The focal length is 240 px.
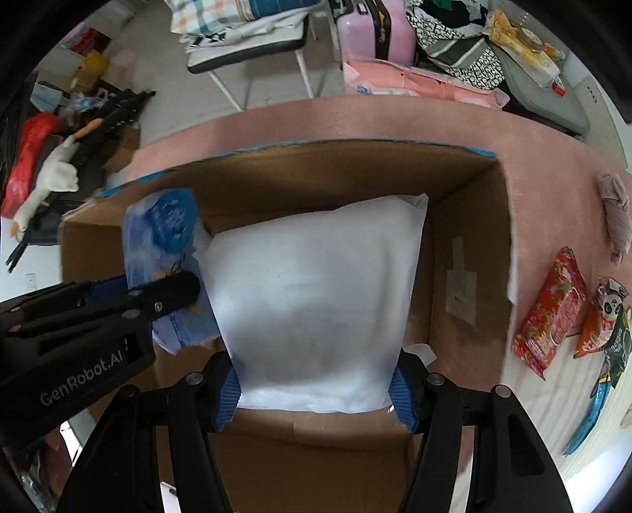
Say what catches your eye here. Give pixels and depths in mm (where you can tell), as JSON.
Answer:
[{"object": "open cardboard box", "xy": [469, 220], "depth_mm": 116}, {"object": "white soft package", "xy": [316, 284], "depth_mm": 89}, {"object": "rolled pinkish cloth", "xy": [614, 213]}, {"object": "pink suitcase", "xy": [375, 31]}, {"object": "goose plush", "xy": [47, 185]}, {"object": "chair", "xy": [245, 51]}]

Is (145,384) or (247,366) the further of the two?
(145,384)

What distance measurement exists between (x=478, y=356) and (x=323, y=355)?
87mm

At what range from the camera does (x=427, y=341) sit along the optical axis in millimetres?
187

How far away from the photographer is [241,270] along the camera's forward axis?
3.58 inches

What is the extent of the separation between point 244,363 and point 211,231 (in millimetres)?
157

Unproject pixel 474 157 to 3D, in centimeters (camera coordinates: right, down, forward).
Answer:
(7.0, -4.8, 8.1)

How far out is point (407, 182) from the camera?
0.127m

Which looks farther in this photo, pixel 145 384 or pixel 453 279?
pixel 145 384

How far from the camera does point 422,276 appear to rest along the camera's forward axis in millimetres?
187

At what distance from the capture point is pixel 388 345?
0.089m

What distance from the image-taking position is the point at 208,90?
1018mm

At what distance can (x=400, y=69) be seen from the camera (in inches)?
20.23

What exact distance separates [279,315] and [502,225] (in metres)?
0.103

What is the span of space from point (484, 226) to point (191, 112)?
1.495 meters

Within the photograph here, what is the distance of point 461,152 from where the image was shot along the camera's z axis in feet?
0.266

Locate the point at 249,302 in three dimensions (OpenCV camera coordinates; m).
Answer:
(-0.025, 0.013, 0.092)

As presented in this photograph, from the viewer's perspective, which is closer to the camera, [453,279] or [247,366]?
[247,366]
